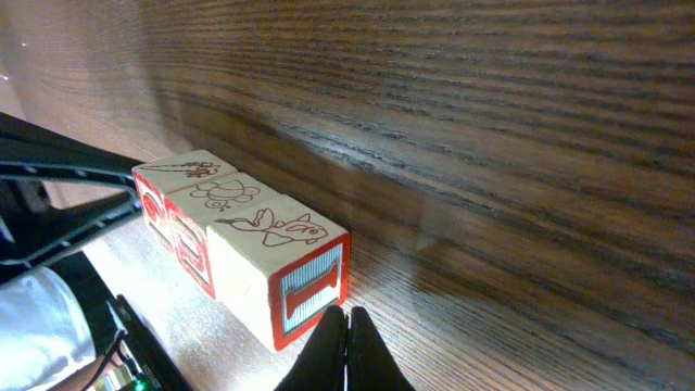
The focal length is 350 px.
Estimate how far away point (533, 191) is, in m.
0.06
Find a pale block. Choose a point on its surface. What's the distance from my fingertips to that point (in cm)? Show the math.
Where the fingertips would meet: pixel (343, 323), depth: about 9.5 cm
Pale block: pixel (278, 248), depth: about 9.4 cm
Ahead = object depth - fingertip depth = 9.4 - 9.5 = -0.1 cm
Right of the fingertips: about -1.7 cm
Down from the fingertips: about -2.0 cm
Distance = sqrt(ahead^2 + right^2 + down^2) = sqrt((-0.1)^2 + (-1.7)^2 + (-2.0)^2) = 2.6 cm
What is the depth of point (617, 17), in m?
0.05
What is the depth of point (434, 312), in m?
0.09
